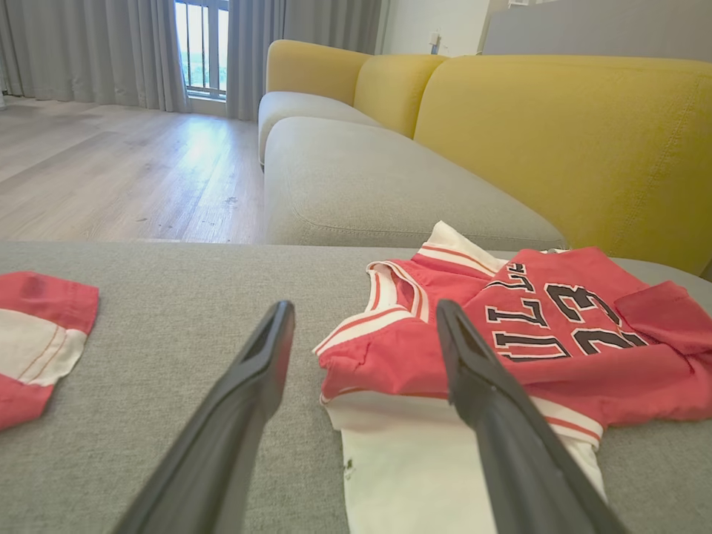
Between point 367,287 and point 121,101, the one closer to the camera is point 367,287.
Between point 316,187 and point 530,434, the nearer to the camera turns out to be point 530,434.
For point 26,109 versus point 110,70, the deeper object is point 110,70.
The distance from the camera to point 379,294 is 12 inches.
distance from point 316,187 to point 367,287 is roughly 16 inches
